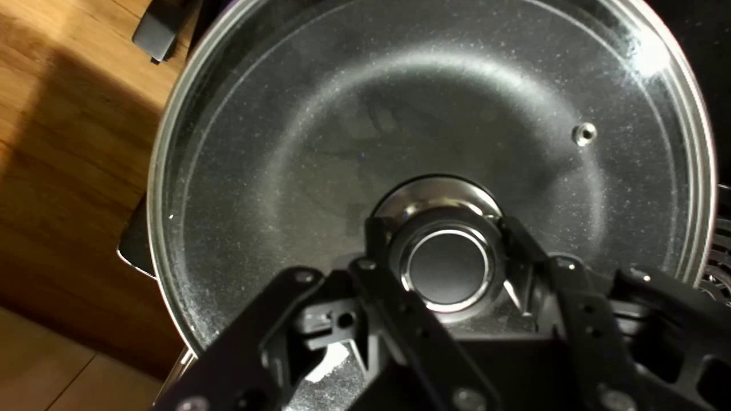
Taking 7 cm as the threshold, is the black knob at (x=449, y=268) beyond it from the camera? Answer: yes
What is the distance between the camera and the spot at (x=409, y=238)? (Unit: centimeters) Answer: approx. 16.4 cm
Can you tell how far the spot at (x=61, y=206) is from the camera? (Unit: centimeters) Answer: approx. 114.0 cm
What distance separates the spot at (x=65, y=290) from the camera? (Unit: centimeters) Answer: approx. 120.0 cm
